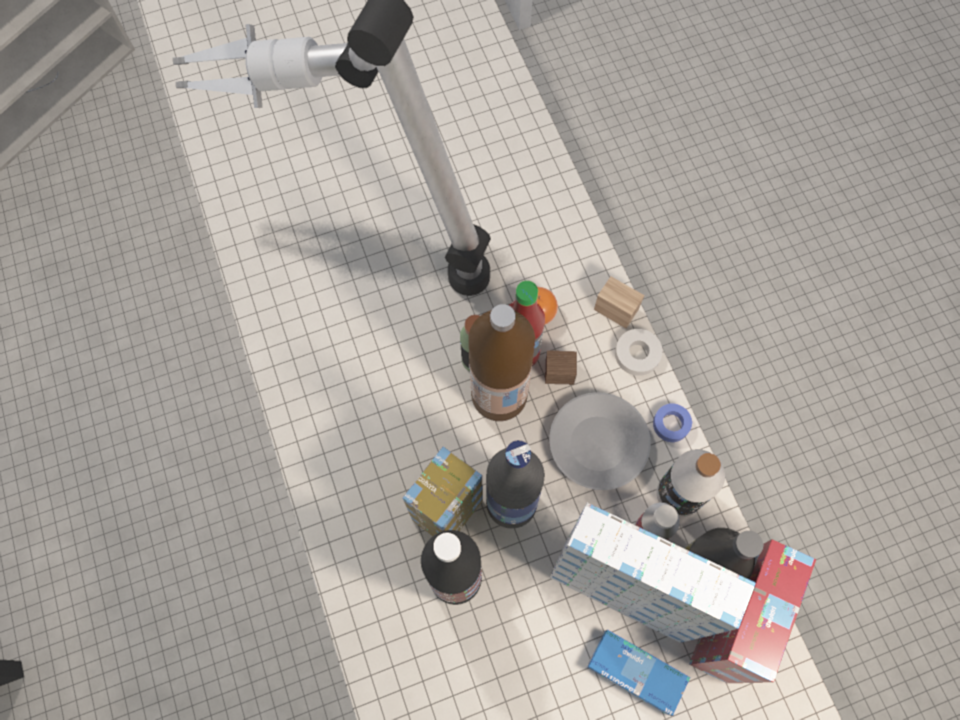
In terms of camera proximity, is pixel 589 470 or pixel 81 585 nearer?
pixel 589 470

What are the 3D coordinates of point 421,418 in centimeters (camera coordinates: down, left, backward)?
(9.0, 9.0, -137.1)

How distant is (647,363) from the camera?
1.379 meters

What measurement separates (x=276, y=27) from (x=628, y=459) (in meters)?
1.012

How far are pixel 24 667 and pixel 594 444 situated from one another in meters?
1.332

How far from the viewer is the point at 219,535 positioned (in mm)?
1943

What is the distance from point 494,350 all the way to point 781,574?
444mm

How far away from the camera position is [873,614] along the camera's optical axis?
6.153 ft

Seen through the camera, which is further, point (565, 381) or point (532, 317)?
point (565, 381)

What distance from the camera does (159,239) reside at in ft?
7.212

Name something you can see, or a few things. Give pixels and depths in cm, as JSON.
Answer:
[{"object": "bottle", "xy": [514, 485], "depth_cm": 110.8}]

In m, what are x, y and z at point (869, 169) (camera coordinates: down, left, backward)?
(-0.483, -0.988, -2.253)

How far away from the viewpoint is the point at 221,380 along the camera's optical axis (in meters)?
2.068

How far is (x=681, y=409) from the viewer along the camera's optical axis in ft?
4.439

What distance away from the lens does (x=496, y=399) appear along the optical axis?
1.265m

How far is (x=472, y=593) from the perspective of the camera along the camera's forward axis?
3.992 feet

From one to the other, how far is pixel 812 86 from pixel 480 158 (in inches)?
49.21

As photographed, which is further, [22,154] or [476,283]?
[22,154]
